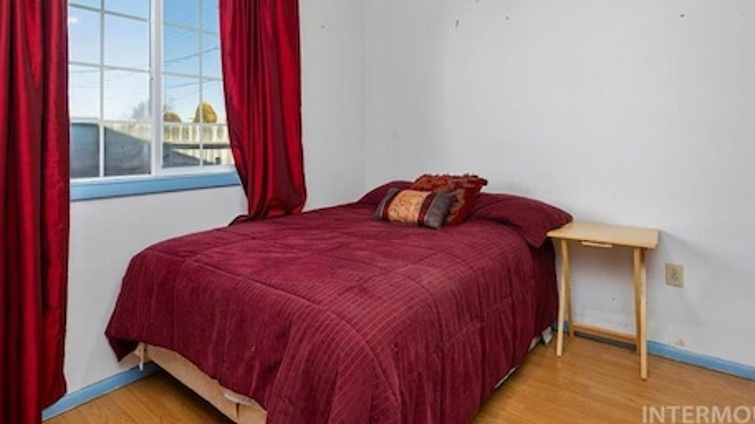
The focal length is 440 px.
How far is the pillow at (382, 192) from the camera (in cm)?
306.1
